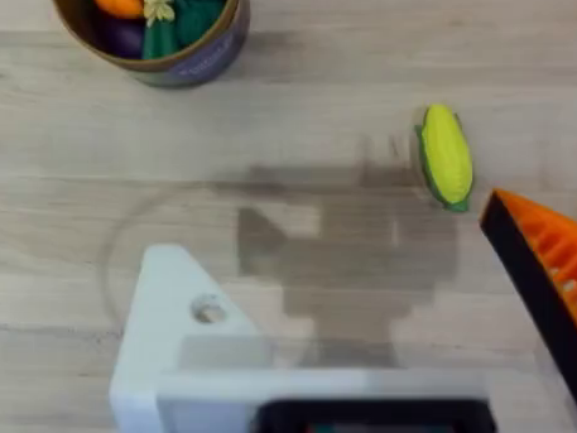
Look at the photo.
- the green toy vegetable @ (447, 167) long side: 9.0 centimetres
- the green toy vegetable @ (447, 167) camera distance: 37.2 centimetres
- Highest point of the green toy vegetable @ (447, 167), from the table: 4.4 centimetres
